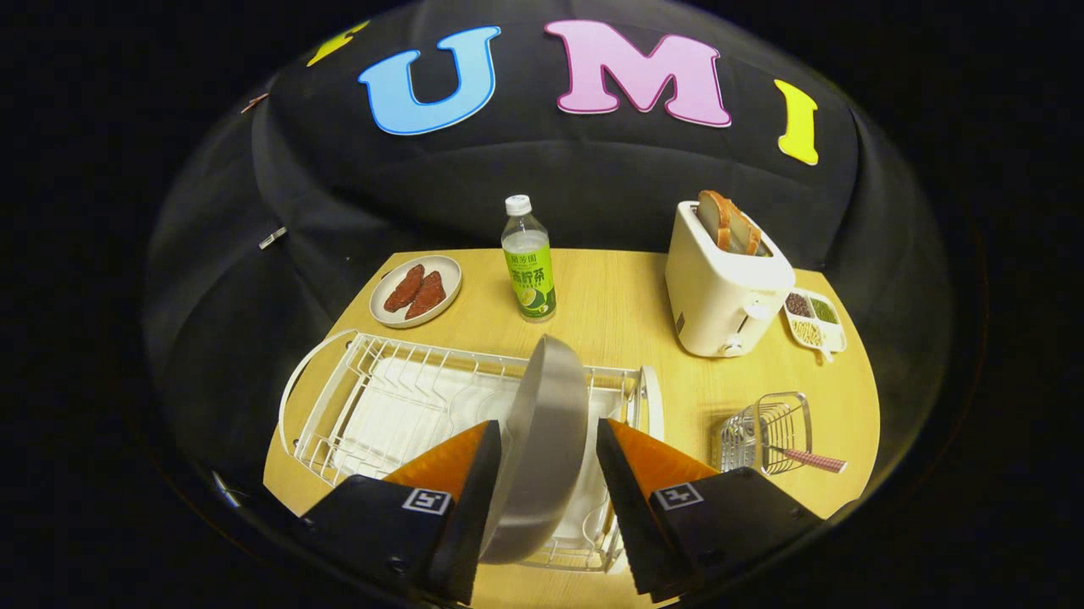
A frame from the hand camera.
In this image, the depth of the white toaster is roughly 25.3cm.
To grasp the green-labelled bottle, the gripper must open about 5.6cm.
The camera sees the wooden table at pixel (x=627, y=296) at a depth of 46.2cm.
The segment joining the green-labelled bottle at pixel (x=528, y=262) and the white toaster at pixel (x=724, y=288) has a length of 23.3cm.
